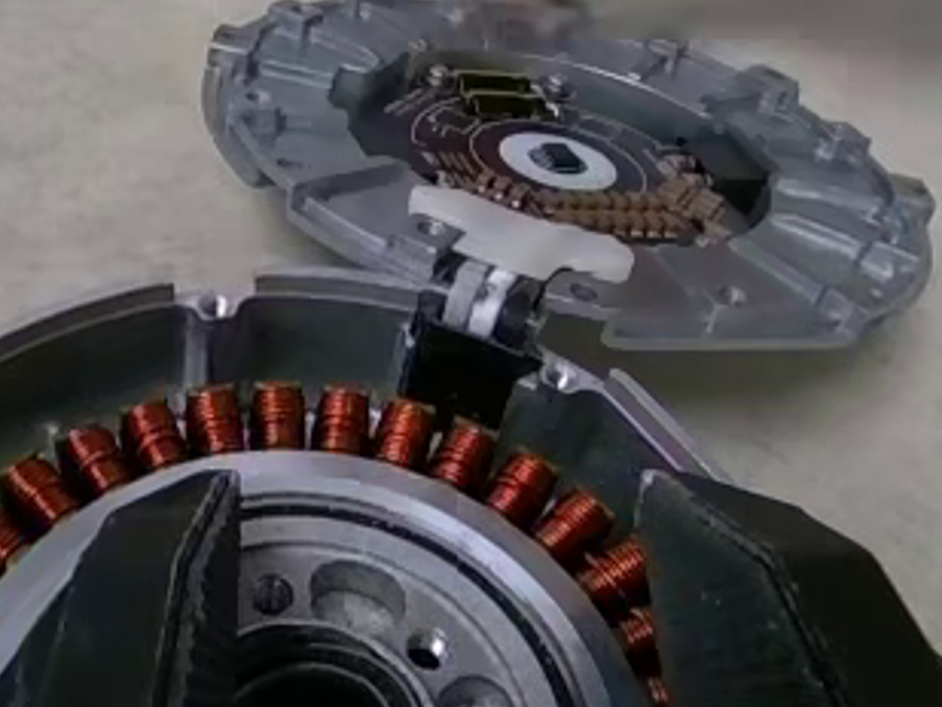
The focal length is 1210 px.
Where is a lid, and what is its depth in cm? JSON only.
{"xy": [489, 129], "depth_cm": 16.3}
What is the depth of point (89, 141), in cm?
17.0
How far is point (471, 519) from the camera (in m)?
0.111
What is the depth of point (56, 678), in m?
0.067
